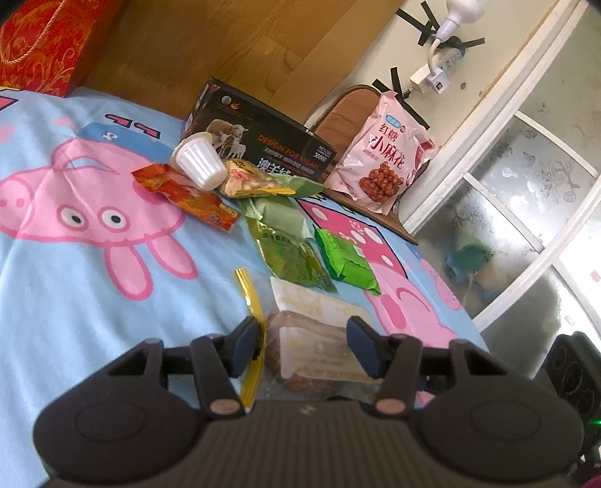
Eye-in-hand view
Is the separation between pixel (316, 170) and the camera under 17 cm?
Nope.

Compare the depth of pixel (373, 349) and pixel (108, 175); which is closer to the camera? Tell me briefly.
Pixel (373, 349) is in front.

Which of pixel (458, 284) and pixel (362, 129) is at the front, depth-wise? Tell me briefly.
That's pixel (362, 129).

